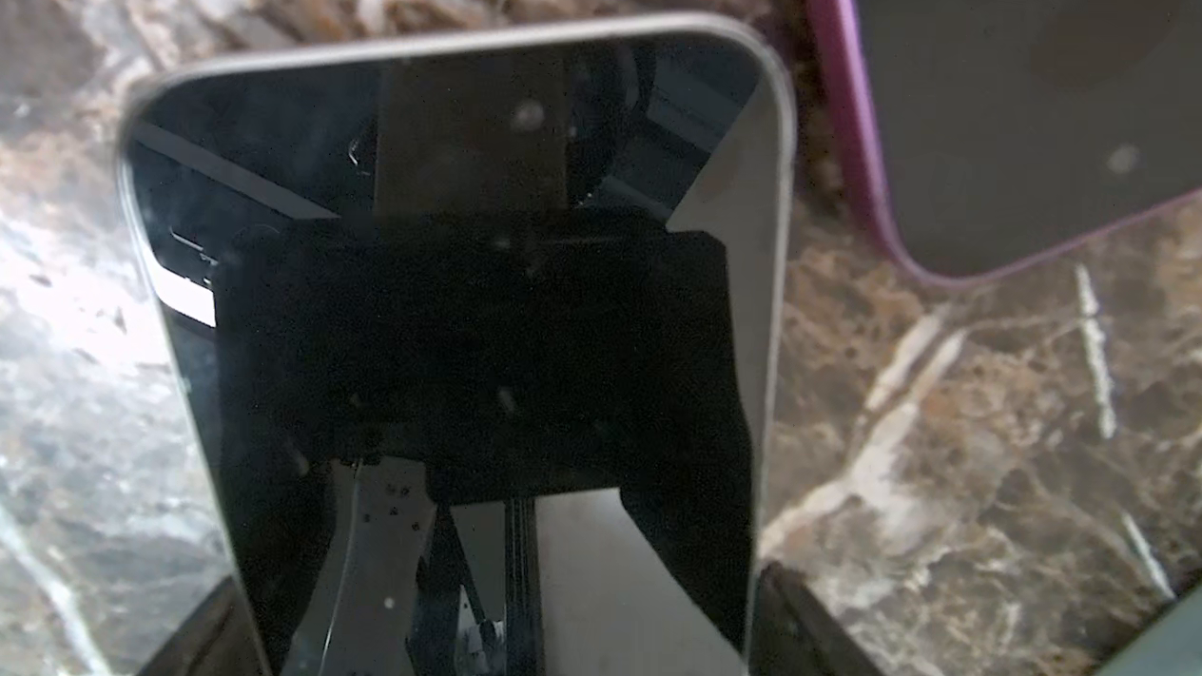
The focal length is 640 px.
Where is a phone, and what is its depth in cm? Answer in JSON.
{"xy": [462, 238], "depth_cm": 7.8}
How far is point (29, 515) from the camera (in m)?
0.09
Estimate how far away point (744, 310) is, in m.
0.09
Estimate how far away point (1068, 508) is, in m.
0.10
